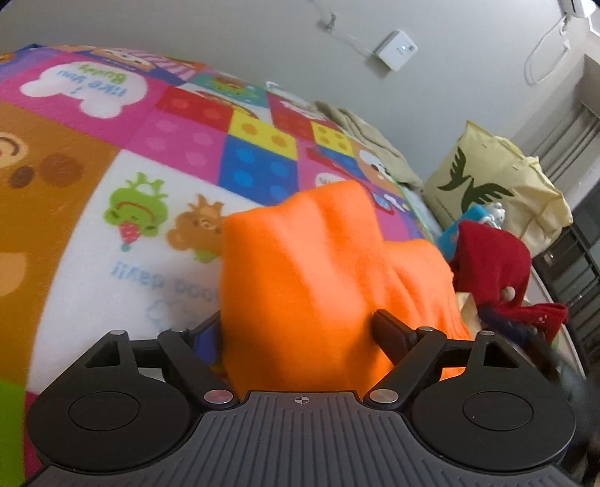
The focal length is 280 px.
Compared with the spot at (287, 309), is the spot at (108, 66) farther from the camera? yes
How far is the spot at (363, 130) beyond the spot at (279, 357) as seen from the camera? 0.616 metres farther.
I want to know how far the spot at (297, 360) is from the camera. Looks like 0.111 metres.
